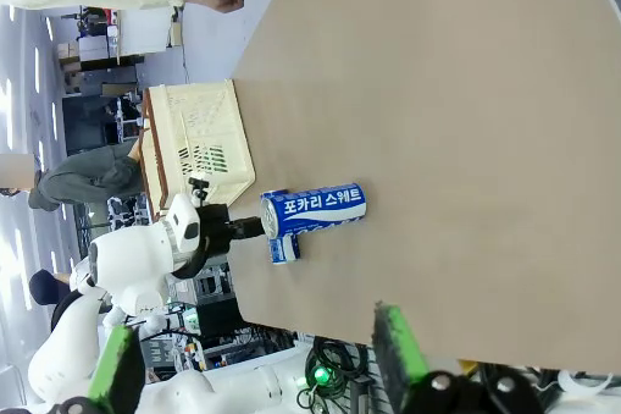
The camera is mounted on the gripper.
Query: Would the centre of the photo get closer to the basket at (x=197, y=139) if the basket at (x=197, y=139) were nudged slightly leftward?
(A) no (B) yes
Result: A
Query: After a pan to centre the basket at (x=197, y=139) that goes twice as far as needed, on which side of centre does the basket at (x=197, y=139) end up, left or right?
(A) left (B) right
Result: B
